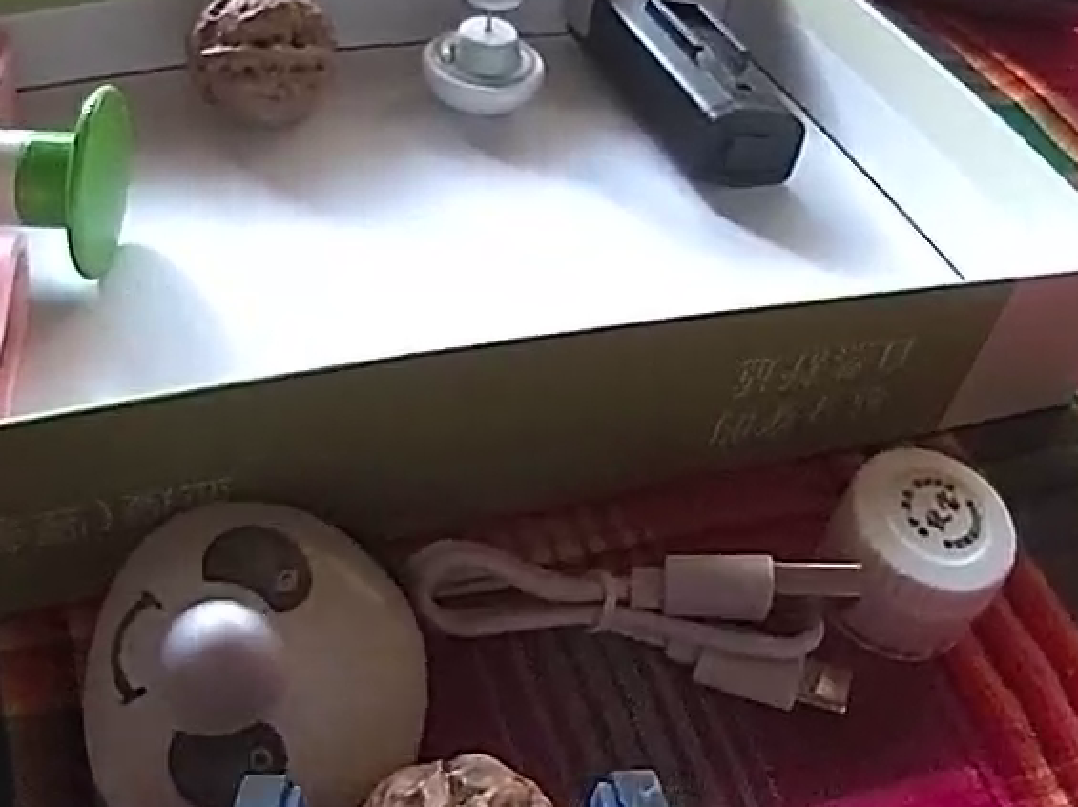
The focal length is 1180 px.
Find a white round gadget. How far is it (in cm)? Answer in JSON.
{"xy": [245, 682], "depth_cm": 12.7}
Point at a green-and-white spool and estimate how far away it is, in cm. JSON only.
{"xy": [27, 165], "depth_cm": 18.1}
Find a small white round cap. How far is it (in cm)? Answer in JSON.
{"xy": [926, 537], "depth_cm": 15.5}
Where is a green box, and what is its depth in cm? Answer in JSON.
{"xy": [254, 472], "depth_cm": 14.5}
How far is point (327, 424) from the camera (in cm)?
14.3
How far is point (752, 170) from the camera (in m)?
0.235
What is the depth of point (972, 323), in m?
0.173
